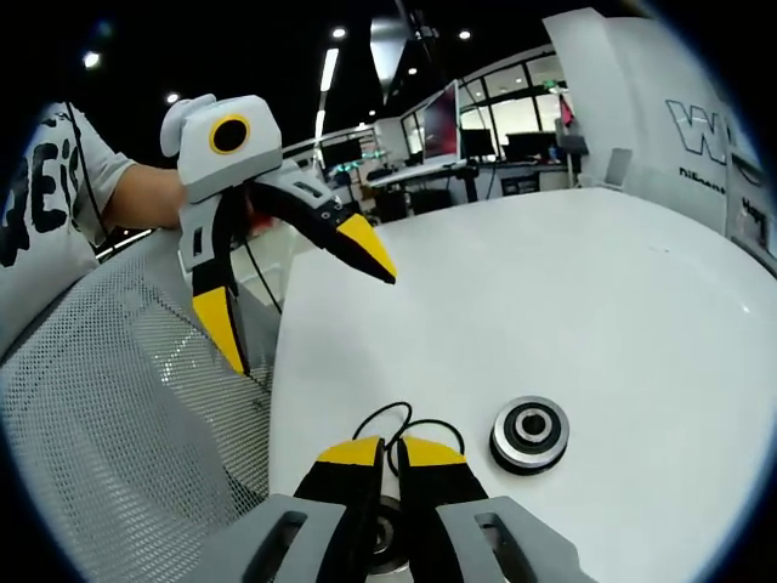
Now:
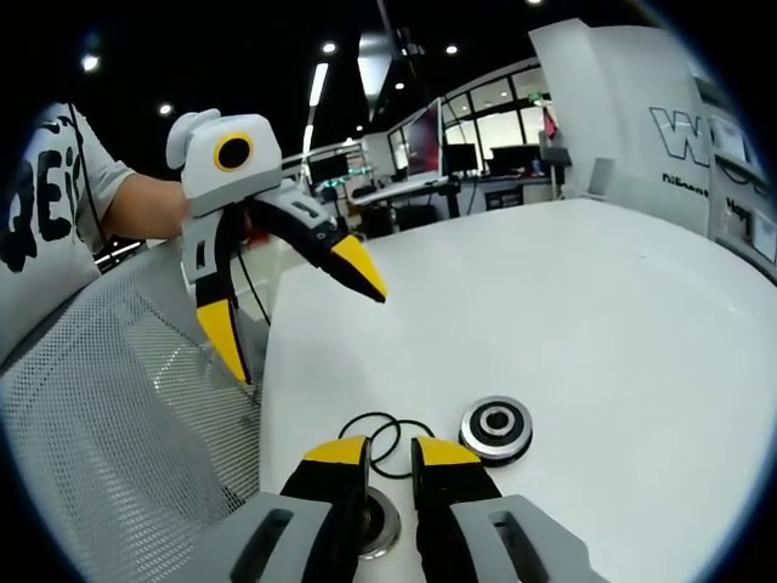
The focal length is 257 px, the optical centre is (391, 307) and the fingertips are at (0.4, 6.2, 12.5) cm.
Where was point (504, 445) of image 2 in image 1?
[540, 452]
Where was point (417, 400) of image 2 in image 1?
[440, 396]
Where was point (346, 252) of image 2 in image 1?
[352, 231]
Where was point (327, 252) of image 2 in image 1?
[332, 231]
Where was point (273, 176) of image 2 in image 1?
[273, 157]
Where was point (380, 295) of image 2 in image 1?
[390, 276]
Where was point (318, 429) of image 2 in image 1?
[330, 425]
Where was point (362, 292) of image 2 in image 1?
[370, 273]
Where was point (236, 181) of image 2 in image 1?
[233, 164]
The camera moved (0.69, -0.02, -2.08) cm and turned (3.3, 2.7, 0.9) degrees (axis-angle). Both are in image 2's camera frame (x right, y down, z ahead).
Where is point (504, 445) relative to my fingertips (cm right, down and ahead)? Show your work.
Same point in image 1: (540, 452)
Lens distortion: too large to triangulate
Depth ≈ 11.1 cm
Right of the camera ≈ 5.9 cm
Down from the camera ≈ 7.2 cm
Offset = (right, down, depth) − fingertips = (5.9, 7.2, 11.1) − (0.4, 6.2, 12.5) = (5.5, 1.0, -1.4) cm
Would the fingertips close on that exact spot? no
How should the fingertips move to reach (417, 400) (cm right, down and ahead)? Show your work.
Same point in image 1: (440, 396)
Lens distortion: too large to triangulate
Depth ≈ 17.7 cm
Right of the camera ≈ 1.8 cm
Down from the camera ≈ 6.7 cm
Offset = (right, down, depth) − fingertips = (1.8, 6.7, 17.7) − (0.4, 6.2, 12.5) = (1.4, 0.5, 5.2) cm
Would the fingertips close on that exact spot? no
